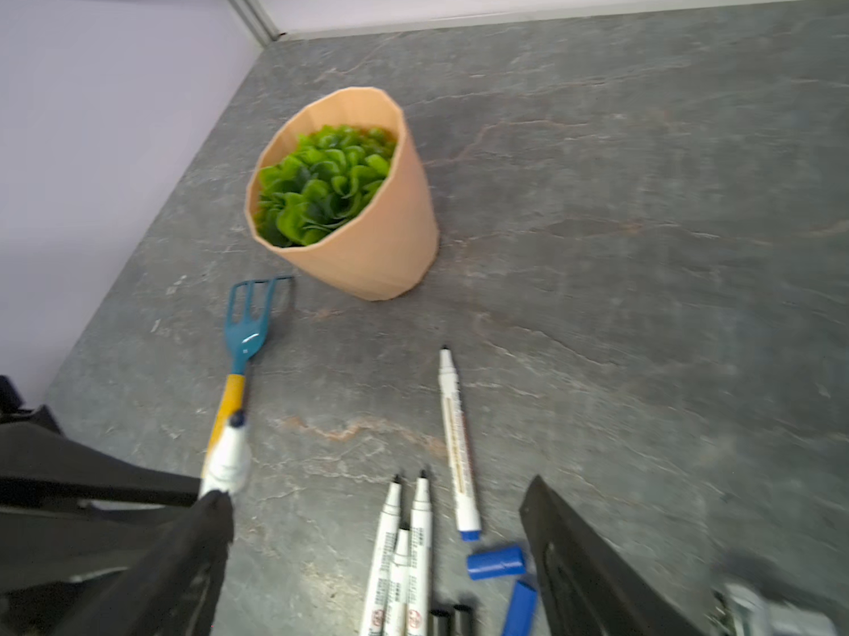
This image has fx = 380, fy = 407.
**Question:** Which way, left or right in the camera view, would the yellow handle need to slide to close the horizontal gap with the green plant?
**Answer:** right

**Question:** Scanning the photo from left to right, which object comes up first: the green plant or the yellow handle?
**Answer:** the yellow handle

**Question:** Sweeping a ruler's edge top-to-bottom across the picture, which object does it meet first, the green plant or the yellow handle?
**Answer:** the green plant

